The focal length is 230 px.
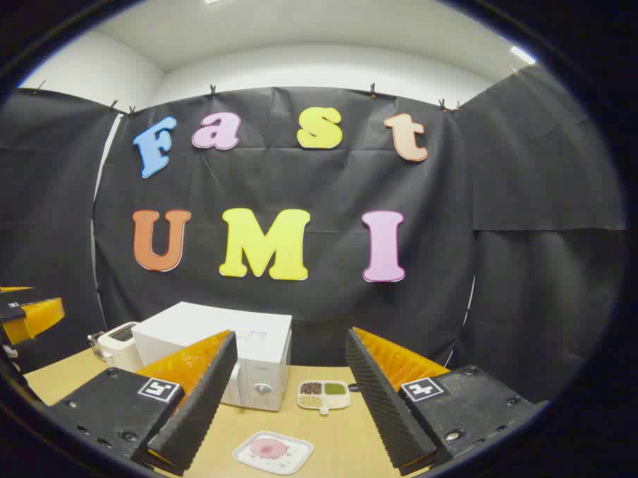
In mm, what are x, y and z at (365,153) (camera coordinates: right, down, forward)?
(206, -407, 873)

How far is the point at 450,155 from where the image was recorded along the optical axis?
2.788 ft

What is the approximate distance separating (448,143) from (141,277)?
1.635m

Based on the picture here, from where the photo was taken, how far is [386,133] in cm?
87.8

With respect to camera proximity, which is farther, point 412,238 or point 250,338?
point 412,238

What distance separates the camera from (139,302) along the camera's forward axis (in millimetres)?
800

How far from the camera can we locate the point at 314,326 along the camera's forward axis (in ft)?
2.781

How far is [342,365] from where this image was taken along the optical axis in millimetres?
843

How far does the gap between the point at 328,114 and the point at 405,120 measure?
36.9 centimetres

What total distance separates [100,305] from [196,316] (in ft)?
2.479

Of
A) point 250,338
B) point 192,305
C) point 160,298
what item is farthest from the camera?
point 160,298

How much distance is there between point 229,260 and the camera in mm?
853

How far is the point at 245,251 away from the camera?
2.829ft

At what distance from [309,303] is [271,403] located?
477 mm

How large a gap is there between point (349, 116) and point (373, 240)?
643mm

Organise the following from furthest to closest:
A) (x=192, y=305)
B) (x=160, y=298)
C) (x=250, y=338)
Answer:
1. (x=160, y=298)
2. (x=192, y=305)
3. (x=250, y=338)

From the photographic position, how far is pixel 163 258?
2.625 ft

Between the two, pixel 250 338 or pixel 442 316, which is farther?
pixel 442 316

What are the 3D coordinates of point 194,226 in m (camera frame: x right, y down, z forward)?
(-0.507, -0.065, 0.817)

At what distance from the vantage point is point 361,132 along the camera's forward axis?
0.882 meters

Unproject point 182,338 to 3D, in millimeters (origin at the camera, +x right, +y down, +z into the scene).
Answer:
(-325, 281, 425)

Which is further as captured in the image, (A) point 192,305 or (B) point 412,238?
(B) point 412,238

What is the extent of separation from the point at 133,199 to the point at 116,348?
822mm
